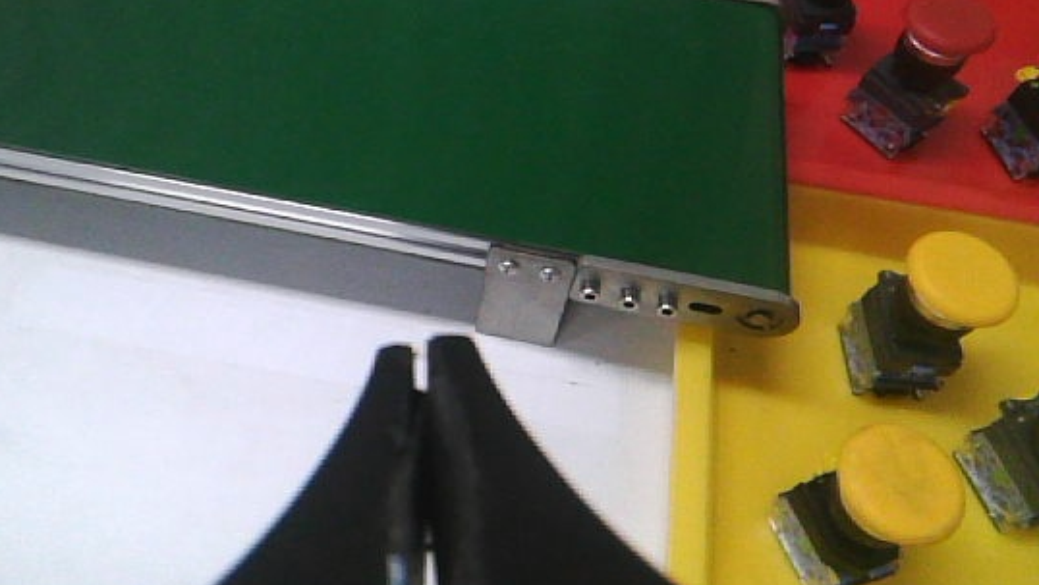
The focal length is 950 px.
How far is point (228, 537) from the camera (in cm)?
35.6
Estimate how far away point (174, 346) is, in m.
0.401
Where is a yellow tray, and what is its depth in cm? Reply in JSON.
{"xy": [767, 410], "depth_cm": 39.0}
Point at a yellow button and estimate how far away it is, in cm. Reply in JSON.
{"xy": [900, 487], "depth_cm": 29.6}
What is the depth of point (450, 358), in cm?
10.7
